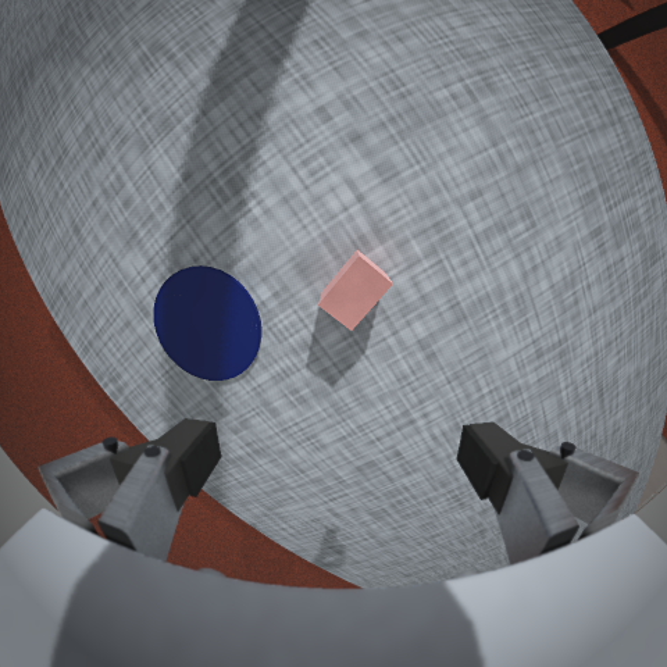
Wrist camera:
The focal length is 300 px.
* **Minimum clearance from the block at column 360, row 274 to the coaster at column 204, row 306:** 1.9 inches
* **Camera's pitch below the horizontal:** 67 degrees
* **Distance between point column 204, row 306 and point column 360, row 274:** 4.6 inches
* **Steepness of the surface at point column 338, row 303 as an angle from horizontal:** 0 degrees
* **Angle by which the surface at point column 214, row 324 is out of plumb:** 90 degrees
